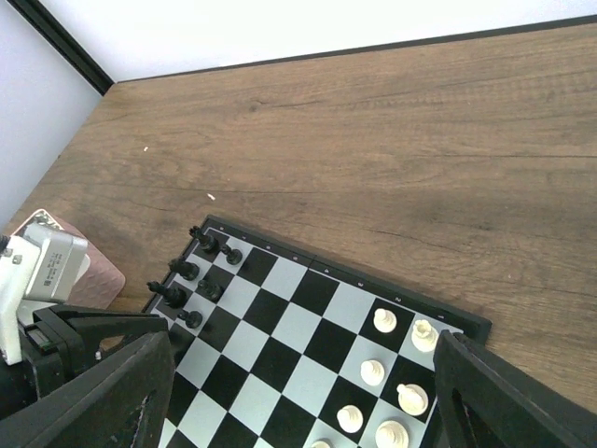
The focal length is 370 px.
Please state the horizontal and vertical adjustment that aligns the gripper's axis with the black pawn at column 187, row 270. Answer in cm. You'd move 10.8 cm left and 11.6 cm down.
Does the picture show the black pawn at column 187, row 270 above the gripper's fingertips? Yes.
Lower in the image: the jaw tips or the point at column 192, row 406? In the image, the point at column 192, row 406 appears lower than the jaw tips.
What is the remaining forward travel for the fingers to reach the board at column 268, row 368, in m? I'd say 0.134 m.
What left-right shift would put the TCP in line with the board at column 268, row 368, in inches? My estimate is 1.0 in left.
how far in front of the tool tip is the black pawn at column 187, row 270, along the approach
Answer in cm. Approximately 22.3 cm.
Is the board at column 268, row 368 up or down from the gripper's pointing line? It's down in the gripper's frame.
